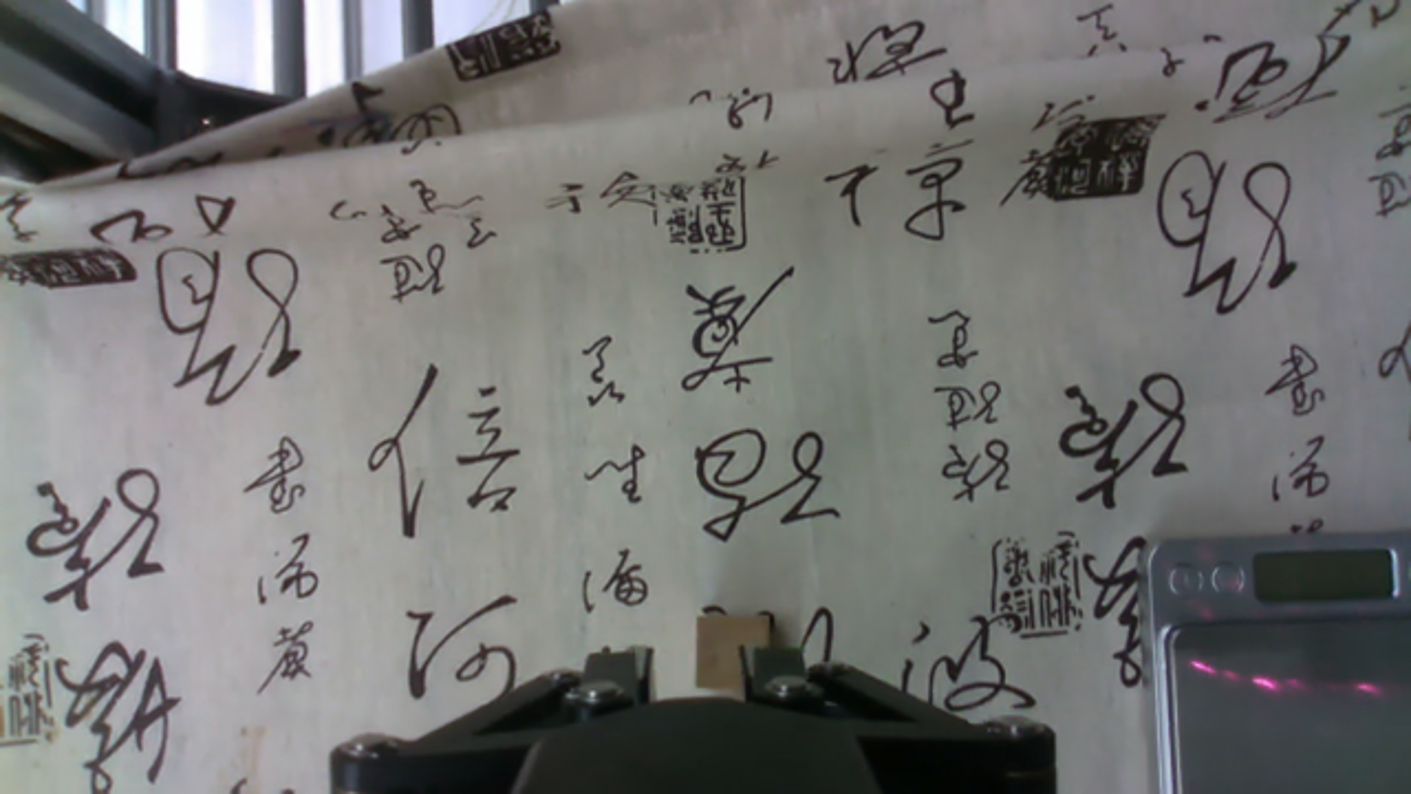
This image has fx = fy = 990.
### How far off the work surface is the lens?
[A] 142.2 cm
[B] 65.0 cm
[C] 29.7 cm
C

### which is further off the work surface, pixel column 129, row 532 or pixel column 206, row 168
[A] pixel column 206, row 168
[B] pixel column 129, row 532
A

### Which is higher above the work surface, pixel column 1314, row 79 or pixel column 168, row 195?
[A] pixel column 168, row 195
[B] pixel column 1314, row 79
A

